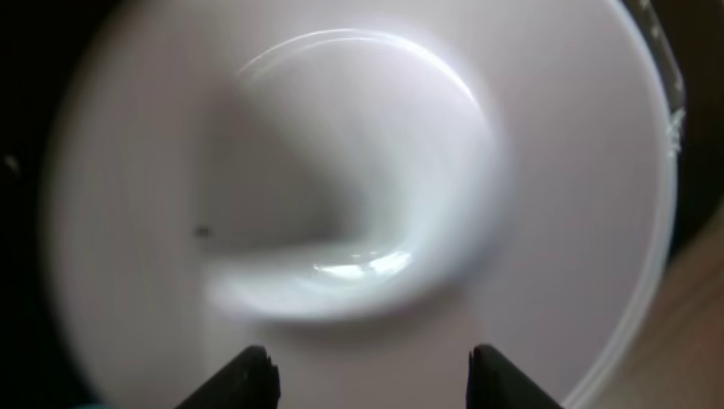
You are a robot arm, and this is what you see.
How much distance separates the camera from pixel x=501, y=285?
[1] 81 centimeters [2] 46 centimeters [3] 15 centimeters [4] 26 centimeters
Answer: [3] 15 centimeters
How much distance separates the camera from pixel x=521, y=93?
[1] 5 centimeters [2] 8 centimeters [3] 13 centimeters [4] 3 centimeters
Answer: [3] 13 centimeters
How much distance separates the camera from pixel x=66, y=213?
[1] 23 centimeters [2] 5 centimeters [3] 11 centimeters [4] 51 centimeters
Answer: [3] 11 centimeters
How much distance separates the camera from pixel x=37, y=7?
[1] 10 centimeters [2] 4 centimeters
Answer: [1] 10 centimeters
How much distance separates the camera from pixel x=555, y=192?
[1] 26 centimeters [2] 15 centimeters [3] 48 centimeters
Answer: [2] 15 centimeters
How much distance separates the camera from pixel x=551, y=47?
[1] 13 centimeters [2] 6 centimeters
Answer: [1] 13 centimeters
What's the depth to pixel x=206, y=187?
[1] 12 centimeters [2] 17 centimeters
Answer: [1] 12 centimeters
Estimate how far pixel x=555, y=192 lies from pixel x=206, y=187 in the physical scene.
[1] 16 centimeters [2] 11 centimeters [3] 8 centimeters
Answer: [2] 11 centimeters
